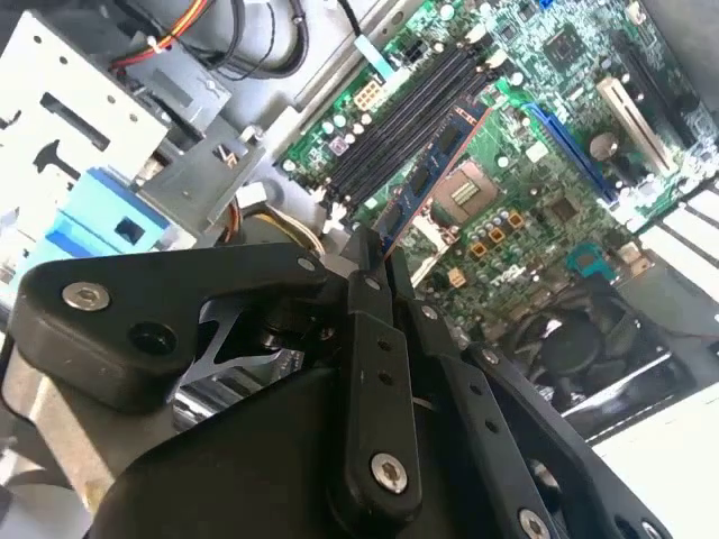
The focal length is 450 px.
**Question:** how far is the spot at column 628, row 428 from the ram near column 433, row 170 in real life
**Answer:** About 21.0 cm.

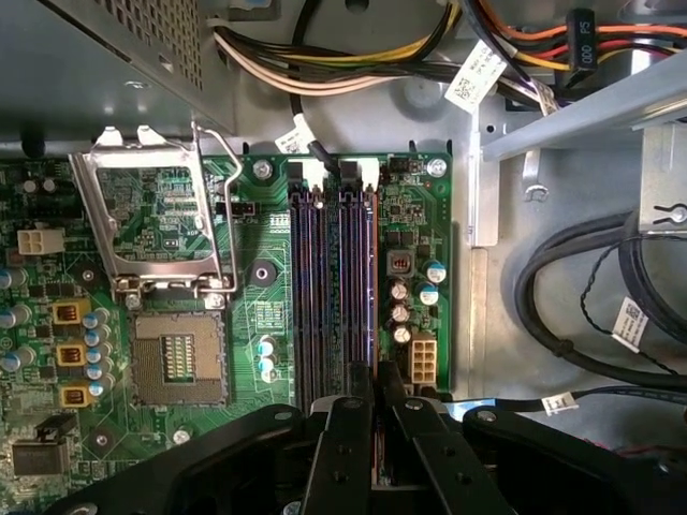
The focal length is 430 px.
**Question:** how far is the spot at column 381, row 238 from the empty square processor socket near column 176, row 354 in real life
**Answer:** About 10.2 cm.

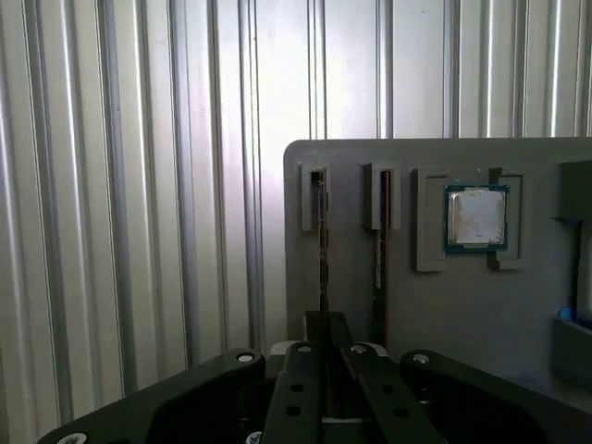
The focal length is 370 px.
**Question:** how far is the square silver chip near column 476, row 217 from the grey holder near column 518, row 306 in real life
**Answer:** About 6.5 cm.

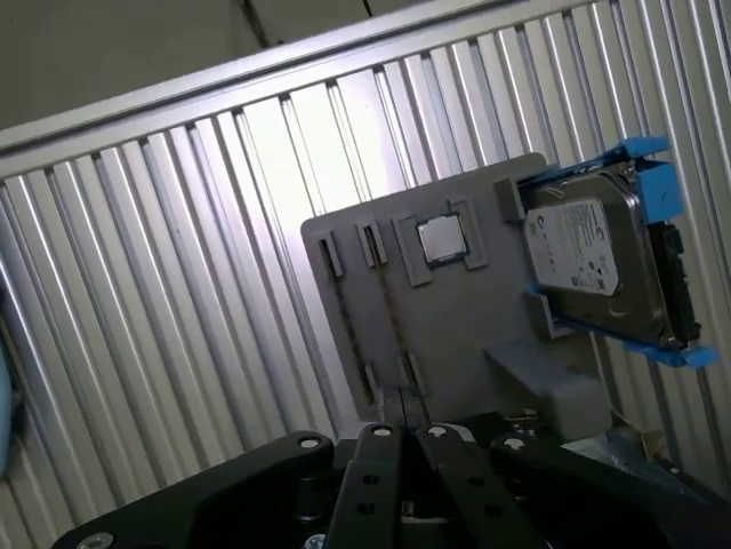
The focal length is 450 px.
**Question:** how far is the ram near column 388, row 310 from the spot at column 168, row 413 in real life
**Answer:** About 20.5 cm.

